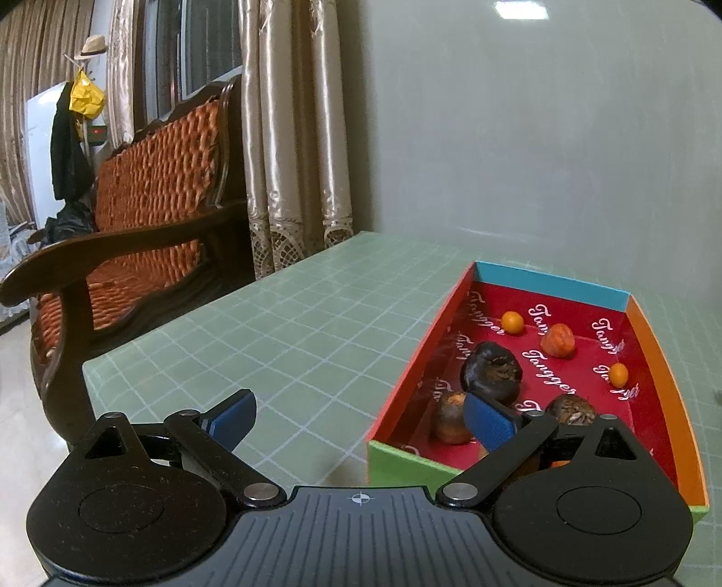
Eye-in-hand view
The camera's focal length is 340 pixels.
pixel column 470, row 406 observed depth ... 12.4 cm
camera-to-pixel column 210, row 251 distance ... 71.2 cm
pixel column 119, row 441 to pixel column 290, row 56 dist ... 65.9 cm
pixel column 281, row 261 depth ... 64.2 cm
